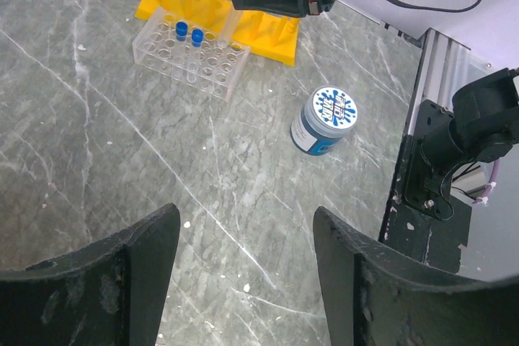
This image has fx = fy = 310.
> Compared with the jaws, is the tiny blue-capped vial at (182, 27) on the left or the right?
left
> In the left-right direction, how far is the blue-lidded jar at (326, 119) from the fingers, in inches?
right by 3.2 in
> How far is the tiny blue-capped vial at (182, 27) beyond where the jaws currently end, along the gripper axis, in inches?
roughly 10.0 in
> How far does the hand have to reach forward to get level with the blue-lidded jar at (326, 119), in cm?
roughly 19.8 cm
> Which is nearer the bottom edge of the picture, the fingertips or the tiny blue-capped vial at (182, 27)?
the fingertips
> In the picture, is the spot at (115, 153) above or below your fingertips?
above
